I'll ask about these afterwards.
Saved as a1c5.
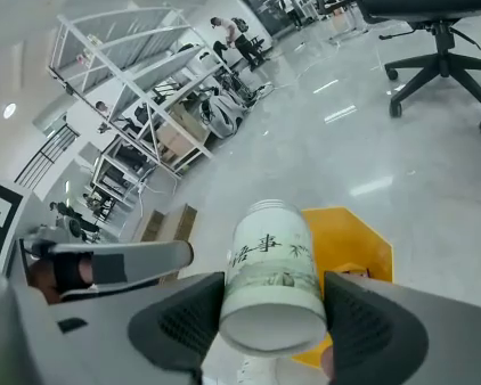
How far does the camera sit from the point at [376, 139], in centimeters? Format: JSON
{"estimate_cm": 54}
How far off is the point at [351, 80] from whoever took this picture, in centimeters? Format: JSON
{"estimate_cm": 87}
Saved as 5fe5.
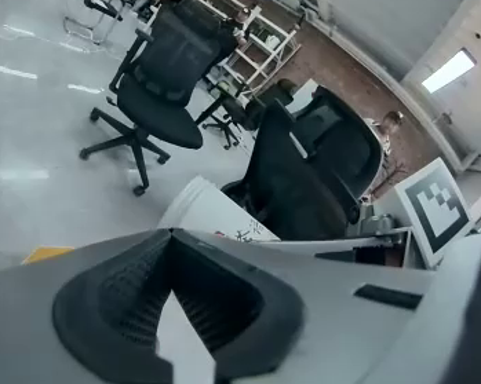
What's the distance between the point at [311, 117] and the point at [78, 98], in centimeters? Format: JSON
{"estimate_cm": 147}
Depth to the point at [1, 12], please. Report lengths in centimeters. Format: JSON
{"estimate_cm": 55}
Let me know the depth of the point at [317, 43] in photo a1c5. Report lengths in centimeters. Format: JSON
{"estimate_cm": 196}
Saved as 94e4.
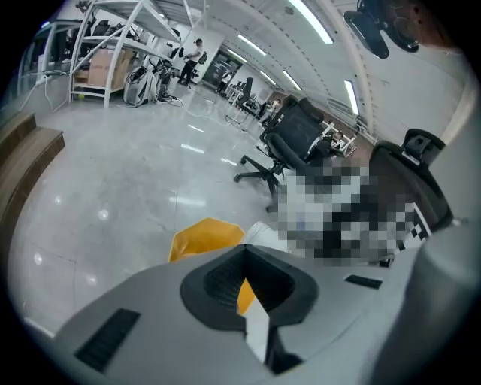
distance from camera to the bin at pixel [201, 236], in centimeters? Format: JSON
{"estimate_cm": 33}
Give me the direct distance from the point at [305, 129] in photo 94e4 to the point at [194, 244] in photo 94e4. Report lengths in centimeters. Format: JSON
{"estimate_cm": 142}
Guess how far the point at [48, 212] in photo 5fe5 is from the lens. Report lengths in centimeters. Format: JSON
{"estimate_cm": 67}
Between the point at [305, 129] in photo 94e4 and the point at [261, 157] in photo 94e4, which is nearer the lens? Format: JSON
{"estimate": "point at [305, 129] in photo 94e4"}
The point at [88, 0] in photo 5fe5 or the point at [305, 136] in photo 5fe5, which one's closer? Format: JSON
{"estimate": "point at [305, 136] in photo 5fe5"}
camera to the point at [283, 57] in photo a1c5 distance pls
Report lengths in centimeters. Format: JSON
{"estimate_cm": 263}
